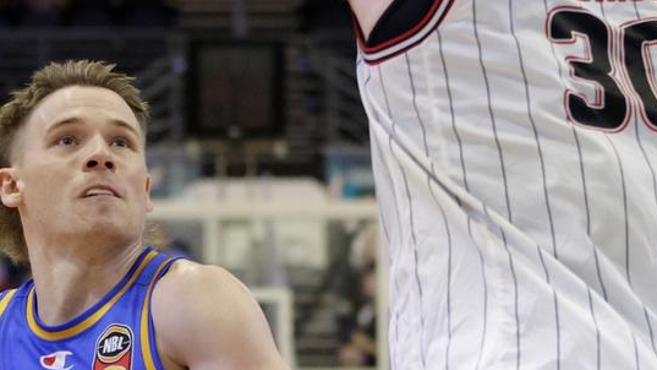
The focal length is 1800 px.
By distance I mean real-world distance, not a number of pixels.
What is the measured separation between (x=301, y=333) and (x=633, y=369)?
9689mm

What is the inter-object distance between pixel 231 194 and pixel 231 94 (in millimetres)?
740

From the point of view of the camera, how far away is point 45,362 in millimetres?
3847

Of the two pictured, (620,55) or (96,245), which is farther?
(96,245)

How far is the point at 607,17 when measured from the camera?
8.22 feet

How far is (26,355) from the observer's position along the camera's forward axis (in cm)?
389

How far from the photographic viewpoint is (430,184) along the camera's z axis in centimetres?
243

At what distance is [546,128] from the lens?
241 centimetres

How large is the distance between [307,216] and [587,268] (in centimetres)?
973

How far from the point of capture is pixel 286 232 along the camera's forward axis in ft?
40.0

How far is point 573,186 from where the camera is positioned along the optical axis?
239 cm

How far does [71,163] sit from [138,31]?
40.3 feet

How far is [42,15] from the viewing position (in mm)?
17338

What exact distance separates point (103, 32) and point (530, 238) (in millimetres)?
13907

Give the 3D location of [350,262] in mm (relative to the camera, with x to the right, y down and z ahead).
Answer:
(149, 522, 12089)

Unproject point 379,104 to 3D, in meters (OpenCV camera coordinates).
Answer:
(0.07, -0.11, 2.50)

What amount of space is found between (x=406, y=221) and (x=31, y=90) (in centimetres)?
200

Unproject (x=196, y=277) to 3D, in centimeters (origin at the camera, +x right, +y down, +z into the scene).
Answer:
(-28, 20, 382)

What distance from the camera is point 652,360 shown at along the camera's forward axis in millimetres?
2366

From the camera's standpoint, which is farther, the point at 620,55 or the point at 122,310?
the point at 122,310

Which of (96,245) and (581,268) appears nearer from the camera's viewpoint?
(581,268)
